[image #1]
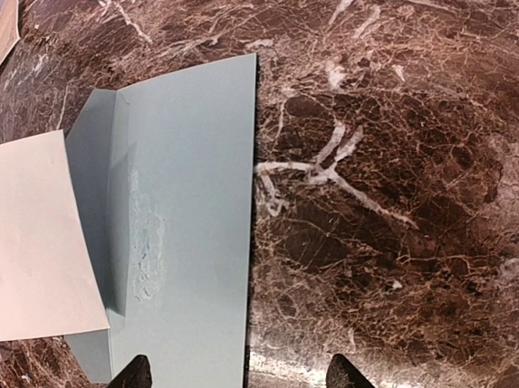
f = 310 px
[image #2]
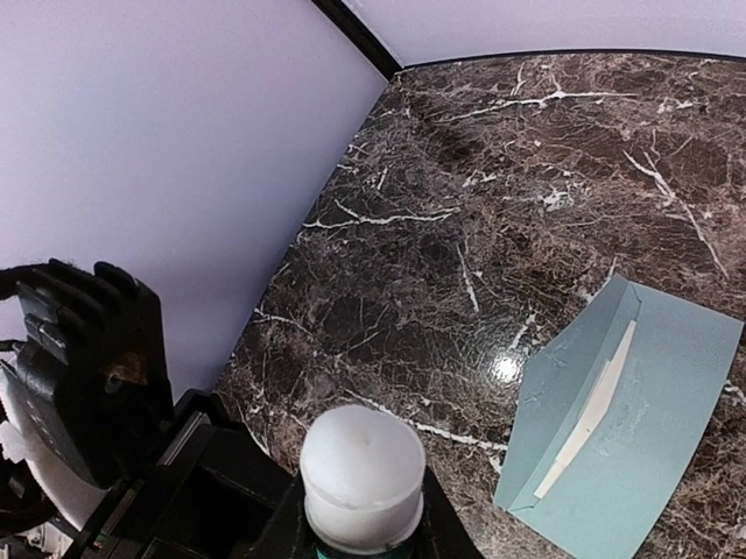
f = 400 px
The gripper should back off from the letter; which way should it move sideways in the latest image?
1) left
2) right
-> 1
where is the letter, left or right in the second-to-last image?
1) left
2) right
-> 1
